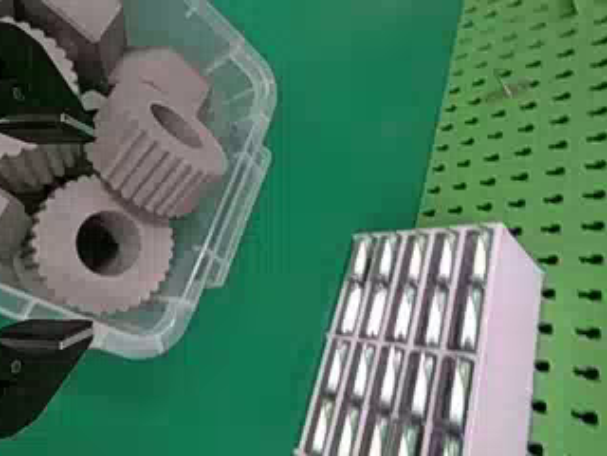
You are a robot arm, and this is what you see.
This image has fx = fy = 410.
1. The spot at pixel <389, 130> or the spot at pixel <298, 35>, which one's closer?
the spot at pixel <298, 35>
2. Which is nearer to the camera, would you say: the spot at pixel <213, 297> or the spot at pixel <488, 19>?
the spot at pixel <213, 297>
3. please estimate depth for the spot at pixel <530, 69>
~794 millimetres
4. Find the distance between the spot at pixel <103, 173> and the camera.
~283 millimetres
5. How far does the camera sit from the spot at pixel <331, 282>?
~623 millimetres
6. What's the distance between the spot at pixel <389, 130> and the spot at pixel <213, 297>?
~467 millimetres
